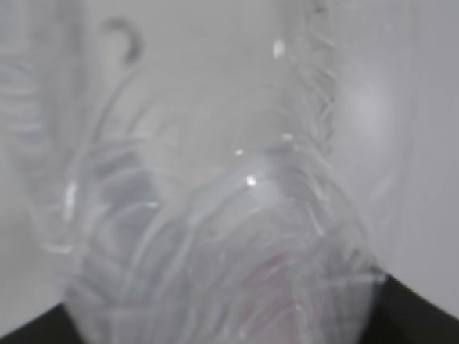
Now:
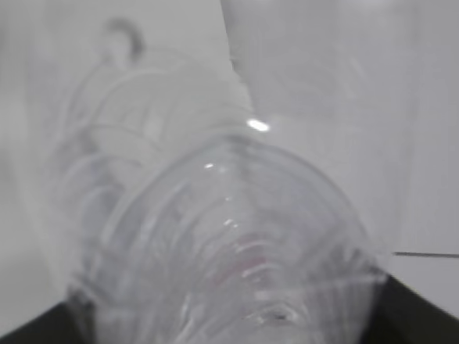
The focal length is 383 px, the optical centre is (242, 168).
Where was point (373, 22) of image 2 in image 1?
[404, 74]
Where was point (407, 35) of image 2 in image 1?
[429, 98]
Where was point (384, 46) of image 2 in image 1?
[406, 100]
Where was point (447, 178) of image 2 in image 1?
[416, 239]
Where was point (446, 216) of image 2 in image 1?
[402, 272]
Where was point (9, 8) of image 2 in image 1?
out of view
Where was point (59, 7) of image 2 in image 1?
out of view
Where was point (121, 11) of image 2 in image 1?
out of view
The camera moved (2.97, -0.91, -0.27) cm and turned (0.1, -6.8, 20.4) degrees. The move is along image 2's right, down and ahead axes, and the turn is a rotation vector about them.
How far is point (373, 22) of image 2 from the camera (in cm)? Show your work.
In image 1: (404, 74)
Lens distortion: small
Without the rotation = (404, 74) rotated by (-0.1, 6.8, -20.4) degrees = (413, 8)
Disparity in x = 413 - 373 = 40 px
Pixels from centre = 413 - 242 = 171 px
Depth = (focal length × move right - pixels from centre × move ahead) / disparity = (383 × 2.97 - 171 × (-0.27)) / 40 = (1137.51 - (-46.17)) / 40 = 1183.68 / 40 = 29.6 cm
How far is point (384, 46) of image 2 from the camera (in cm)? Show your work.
In image 1: (406, 100)
Lens distortion: small
Without the rotation = (406, 100) rotated by (-0.1, 6.8, -20.4) degrees = (425, 33)
Disparity in x = 425 - 384 = 41 px
Pixels from centre = 425 - 242 = 183 px
Depth = (focal length × move right - pixels from centre × move ahead) / disparity = (383 × 2.97 - 183 × (-0.27)) / 41 = (1137.51 - (-49.41)) / 41 = 1186.92 / 41 = 28.9 cm
